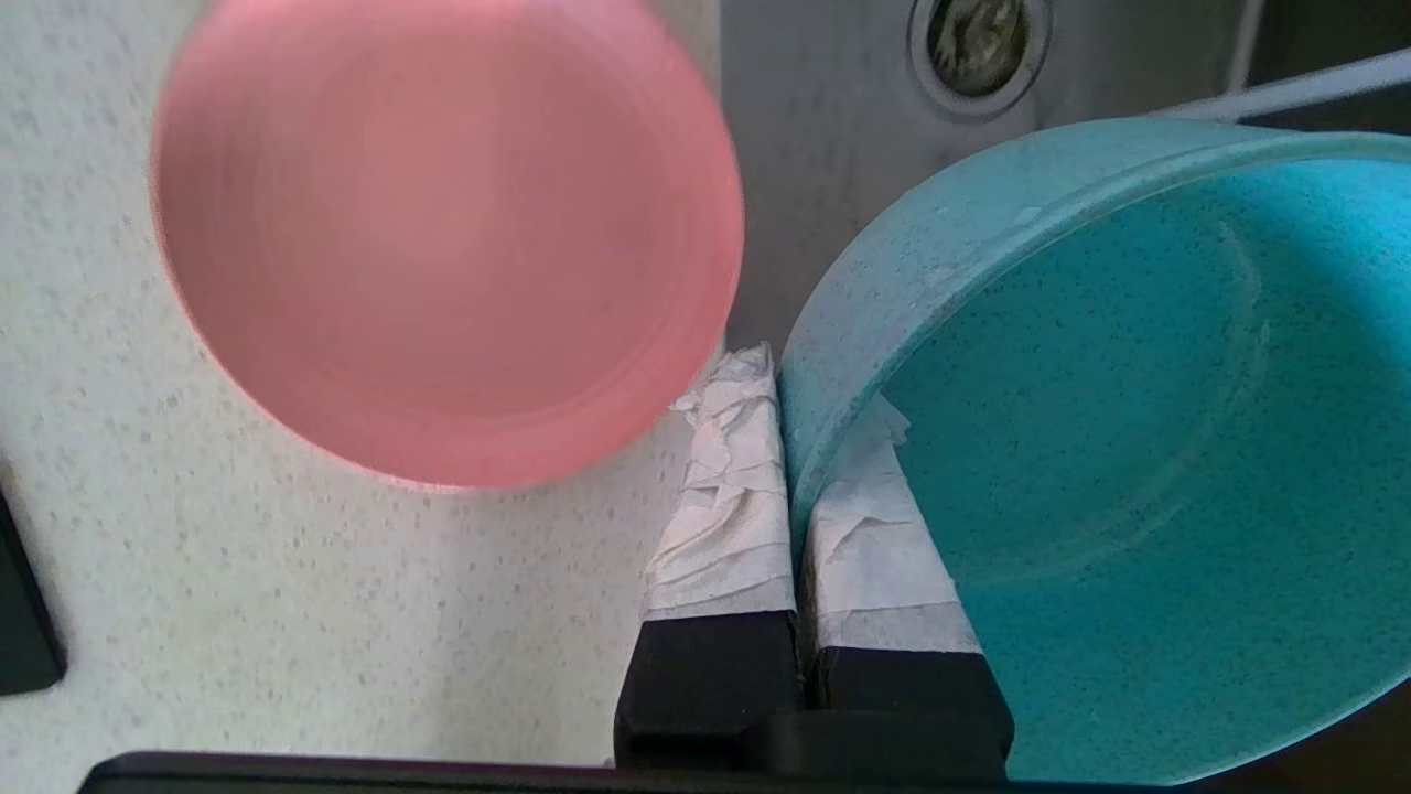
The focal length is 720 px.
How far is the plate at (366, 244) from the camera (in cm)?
24.8
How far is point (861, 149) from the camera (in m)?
0.53
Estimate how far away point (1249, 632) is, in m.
0.16
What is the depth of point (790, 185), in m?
0.53
